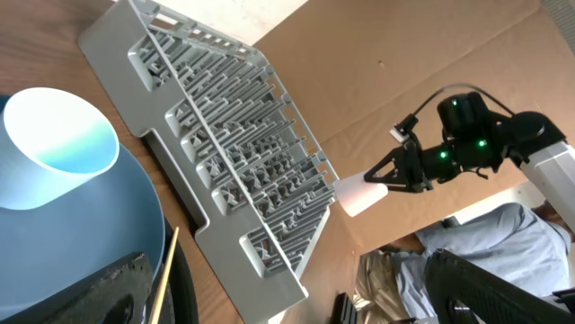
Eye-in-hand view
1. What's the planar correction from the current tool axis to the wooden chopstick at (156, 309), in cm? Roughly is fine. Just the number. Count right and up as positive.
-13, -18
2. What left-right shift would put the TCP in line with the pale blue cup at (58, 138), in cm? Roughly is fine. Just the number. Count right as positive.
-20
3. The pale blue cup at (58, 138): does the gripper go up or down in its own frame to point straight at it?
down
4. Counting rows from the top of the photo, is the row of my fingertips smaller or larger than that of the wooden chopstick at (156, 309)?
smaller
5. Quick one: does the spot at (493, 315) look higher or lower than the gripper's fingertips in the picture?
lower
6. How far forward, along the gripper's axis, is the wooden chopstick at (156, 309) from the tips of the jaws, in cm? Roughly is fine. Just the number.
12
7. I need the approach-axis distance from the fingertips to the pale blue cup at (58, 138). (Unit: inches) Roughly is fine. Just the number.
7
